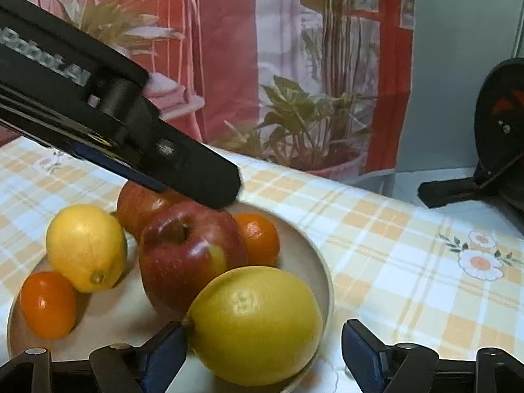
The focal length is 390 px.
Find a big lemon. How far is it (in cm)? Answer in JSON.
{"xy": [257, 326], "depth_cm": 13.1}
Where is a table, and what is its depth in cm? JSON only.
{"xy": [515, 305], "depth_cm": 22.4}
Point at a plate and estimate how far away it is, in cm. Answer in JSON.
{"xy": [324, 284], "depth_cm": 21.5}
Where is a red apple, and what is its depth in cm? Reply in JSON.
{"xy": [192, 261], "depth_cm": 18.7}
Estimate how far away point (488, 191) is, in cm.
116.6
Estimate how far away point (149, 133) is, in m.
0.104
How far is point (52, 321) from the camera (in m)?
0.195
